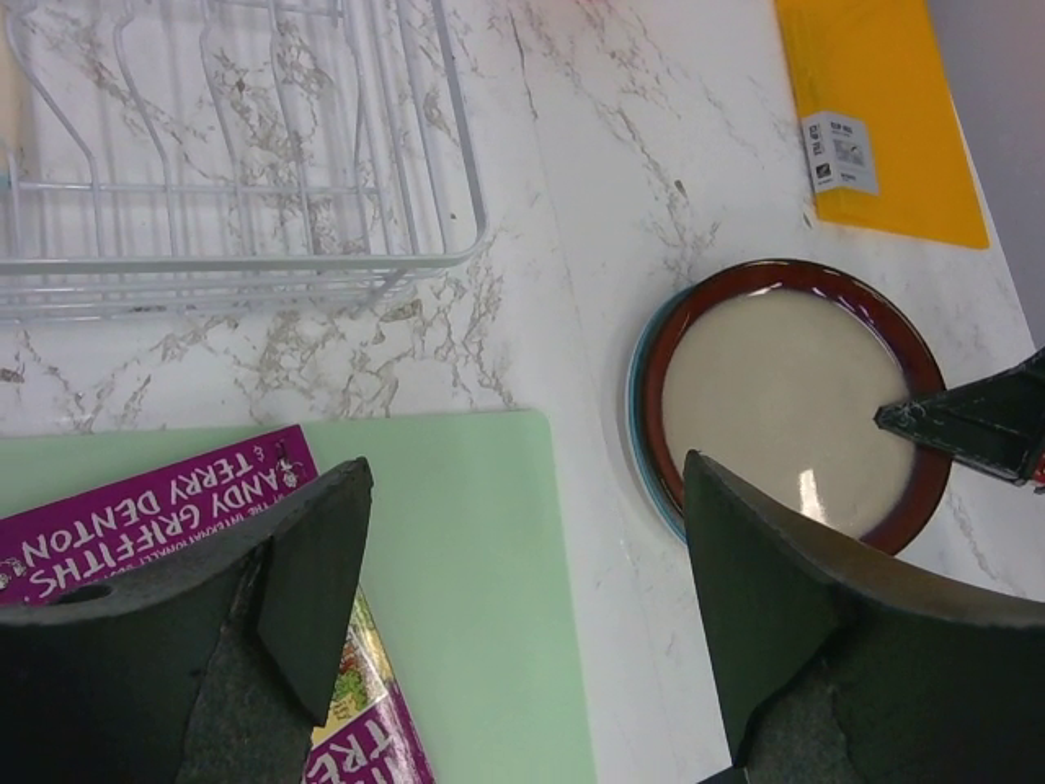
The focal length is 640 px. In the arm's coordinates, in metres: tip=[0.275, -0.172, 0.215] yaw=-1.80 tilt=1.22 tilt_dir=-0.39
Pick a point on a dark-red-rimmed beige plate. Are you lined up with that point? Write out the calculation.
Dark-red-rimmed beige plate: at (792, 400)
Where the gripper would land, going straight down: (365, 538)
Gap right in the picture ≈ 0.259 m
Gap up in the picture ≈ 0.092 m
Picture right, in the arm's axes = (cos(yaw), sin(yaw)) = (cos(-1.80), sin(-1.80)) = (-0.227, -0.974)
Picture up, in the arm's axes = (-sin(yaw), cos(yaw)) = (0.974, -0.227)
Move = gap right * picture right + gap up * picture up = 0.259 * (-0.227, -0.974) + 0.092 * (0.974, -0.227) = (0.031, -0.273) m
New position = tip + move = (0.275, -0.172) + (0.031, -0.273) = (0.306, -0.445) m
Length of the move = sqrt(0.031^2 + (-0.273)^2) = 0.275 m
Lined up (within 0.02 m)? 0.275 >= 0.02, so no
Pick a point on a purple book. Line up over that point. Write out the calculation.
Purple book: at (147, 507)
Where the gripper would land, going straight down: (365, 538)
Gap right in the picture ≈ -0.096 m
Gap up in the picture ≈ 0.007 m
Picture right, in the arm's axes = (cos(yaw), sin(yaw)) = (cos(-1.80), sin(-1.80)) = (-0.227, -0.974)
Picture up, in the arm's axes = (-sin(yaw), cos(yaw)) = (0.974, -0.227)
Move = gap right * picture right + gap up * picture up = -0.096 * (-0.227, -0.974) + 0.007 * (0.974, -0.227) = (0.029, 0.092) m
New position = tip + move = (0.275, -0.172) + (0.029, 0.092) = (0.304, -0.080) m
Length of the move = sqrt(0.029^2 + 0.092^2) = 0.096 m
Lined up to begin with (within 0.02 m)? 0.096 >= 0.02, so no
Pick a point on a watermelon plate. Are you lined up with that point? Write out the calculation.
Watermelon plate: at (637, 409)
Where the gripper would land, going straight down: (365, 538)
Gap right in the picture ≈ 0.151 m
Gap up in the picture ≈ 0.079 m
Picture right, in the arm's axes = (cos(yaw), sin(yaw)) = (cos(-1.80), sin(-1.80)) = (-0.227, -0.974)
Picture up, in the arm's axes = (-sin(yaw), cos(yaw)) = (0.974, -0.227)
Move = gap right * picture right + gap up * picture up = 0.151 * (-0.227, -0.974) + 0.079 * (0.974, -0.227) = (0.043, -0.165) m
New position = tip + move = (0.275, -0.172) + (0.043, -0.165) = (0.318, -0.337) m
Length of the move = sqrt(0.043^2 + (-0.165)^2) = 0.171 m
Lined up (within 0.02 m)? 0.171 >= 0.02, so no
